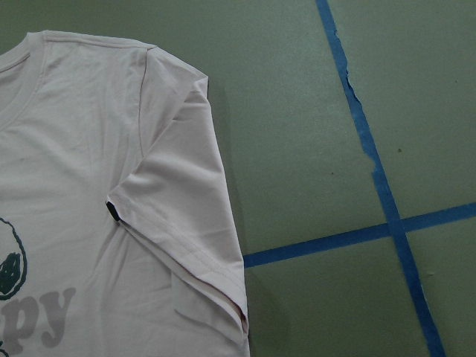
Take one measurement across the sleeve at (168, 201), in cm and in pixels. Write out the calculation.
Real span: about 22.7 cm
Edges: (144, 75), (191, 317)
Span in pixels = sqrt((191 - 144)^2 + (317 - 75)^2) = 247 px
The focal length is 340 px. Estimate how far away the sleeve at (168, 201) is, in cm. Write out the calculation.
Distance = focal length * real span / span in pixels = 340 * 22.7 / 247 = 31.2 cm
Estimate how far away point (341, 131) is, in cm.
28.7
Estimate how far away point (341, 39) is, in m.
0.309
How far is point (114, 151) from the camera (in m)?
0.322
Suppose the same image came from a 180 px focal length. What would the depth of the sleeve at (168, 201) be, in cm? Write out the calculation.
Distance = focal length * real span / span in pixels = 180 * 22.7 / 247 = 16.5 cm
